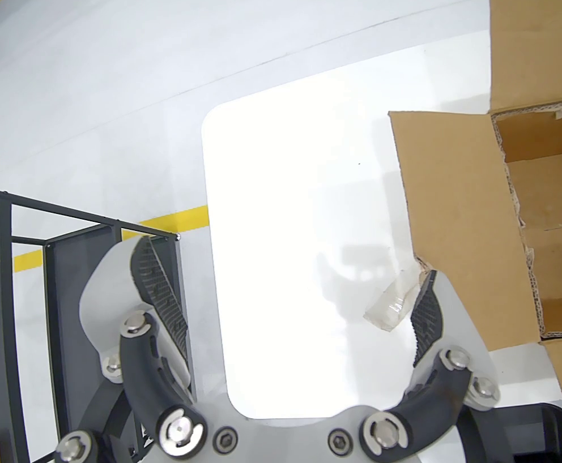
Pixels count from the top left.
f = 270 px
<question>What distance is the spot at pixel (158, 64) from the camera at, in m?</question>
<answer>1.460 metres</answer>
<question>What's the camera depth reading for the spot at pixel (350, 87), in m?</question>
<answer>0.495 metres</answer>
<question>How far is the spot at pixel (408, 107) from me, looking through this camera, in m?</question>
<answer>0.465 metres</answer>
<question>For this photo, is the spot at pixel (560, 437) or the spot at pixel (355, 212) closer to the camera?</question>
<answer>The spot at pixel (355, 212)</answer>
